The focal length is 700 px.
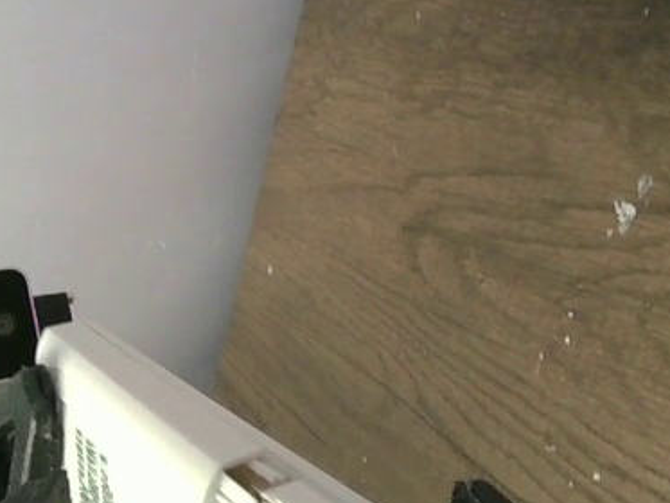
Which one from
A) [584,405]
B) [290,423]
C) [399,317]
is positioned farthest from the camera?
[290,423]

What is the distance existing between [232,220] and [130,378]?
54.1 centimetres

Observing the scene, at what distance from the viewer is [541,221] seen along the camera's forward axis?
0.36 m

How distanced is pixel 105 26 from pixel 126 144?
0.328 ft

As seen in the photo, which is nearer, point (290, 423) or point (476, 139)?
point (476, 139)

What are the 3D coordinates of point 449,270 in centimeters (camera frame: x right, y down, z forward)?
(6.5, 1.1, 40.7)

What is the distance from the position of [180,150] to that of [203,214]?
0.07 metres

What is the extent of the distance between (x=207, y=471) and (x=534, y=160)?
0.29 m

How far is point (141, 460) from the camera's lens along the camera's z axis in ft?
0.42

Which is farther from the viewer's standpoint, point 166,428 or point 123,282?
point 123,282

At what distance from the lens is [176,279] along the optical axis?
0.67m

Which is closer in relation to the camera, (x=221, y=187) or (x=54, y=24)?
(x=54, y=24)

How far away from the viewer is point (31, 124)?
22.05 inches

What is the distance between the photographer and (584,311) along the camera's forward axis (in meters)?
0.33

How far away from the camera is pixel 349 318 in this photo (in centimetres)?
48.2

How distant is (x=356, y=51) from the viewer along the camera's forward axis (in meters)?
0.51

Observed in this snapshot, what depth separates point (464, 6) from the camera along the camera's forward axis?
0.42 m

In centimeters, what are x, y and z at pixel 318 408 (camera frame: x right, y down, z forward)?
(-1.2, 11.2, 50.0)

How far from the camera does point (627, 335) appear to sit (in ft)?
1.02

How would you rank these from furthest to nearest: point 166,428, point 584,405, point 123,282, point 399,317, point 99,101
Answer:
point 123,282
point 99,101
point 399,317
point 584,405
point 166,428

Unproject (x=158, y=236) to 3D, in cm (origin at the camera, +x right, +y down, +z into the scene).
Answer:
(-16.5, -1.4, 64.7)

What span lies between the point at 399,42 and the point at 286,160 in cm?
15.2

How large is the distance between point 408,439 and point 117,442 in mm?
305
